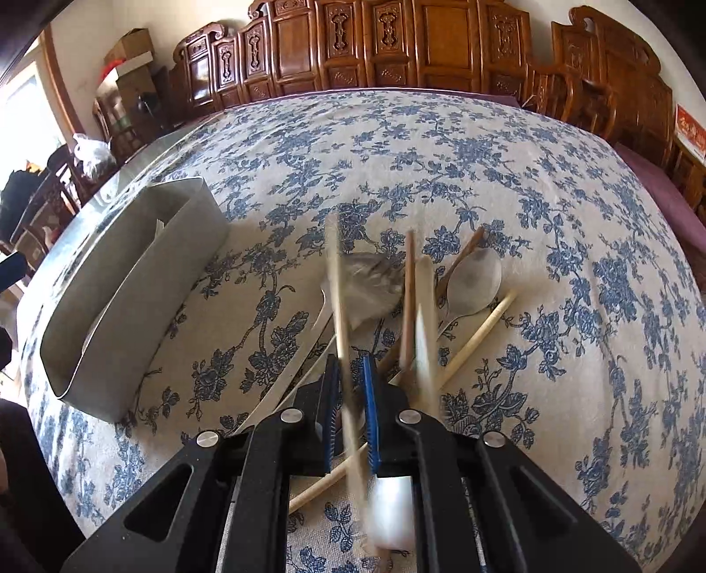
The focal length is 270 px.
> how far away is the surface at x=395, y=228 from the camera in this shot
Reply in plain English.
In this image, the depth of the surface at x=395, y=228 is roughly 19.3 centimeters.
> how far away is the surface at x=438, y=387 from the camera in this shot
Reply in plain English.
In this image, the depth of the surface at x=438, y=387 is roughly 12.0 centimeters.
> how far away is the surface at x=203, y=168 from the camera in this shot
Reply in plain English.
In this image, the depth of the surface at x=203, y=168 is roughly 33.3 centimeters.
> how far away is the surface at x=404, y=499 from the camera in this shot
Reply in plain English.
In this image, the depth of the surface at x=404, y=499 is roughly 9.6 centimeters.
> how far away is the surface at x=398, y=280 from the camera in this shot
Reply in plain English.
In this image, the depth of the surface at x=398, y=280 is roughly 16.1 centimeters.
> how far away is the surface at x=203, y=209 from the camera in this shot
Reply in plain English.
In this image, the depth of the surface at x=203, y=209 is roughly 18.2 centimeters.
